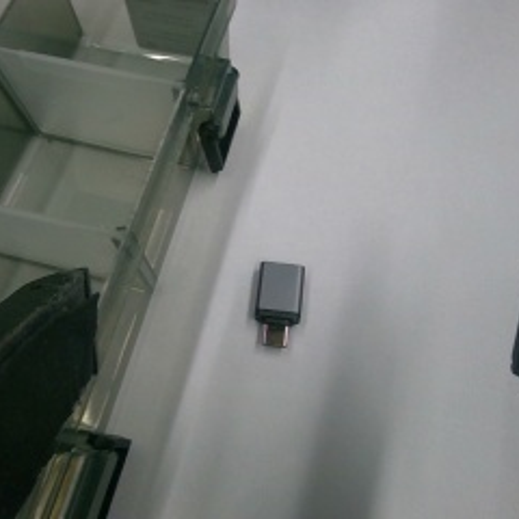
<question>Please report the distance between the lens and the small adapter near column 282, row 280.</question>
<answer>15.1 centimetres</answer>
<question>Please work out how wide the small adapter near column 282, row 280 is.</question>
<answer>1.4 centimetres</answer>
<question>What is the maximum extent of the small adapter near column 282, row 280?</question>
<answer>2.6 centimetres</answer>
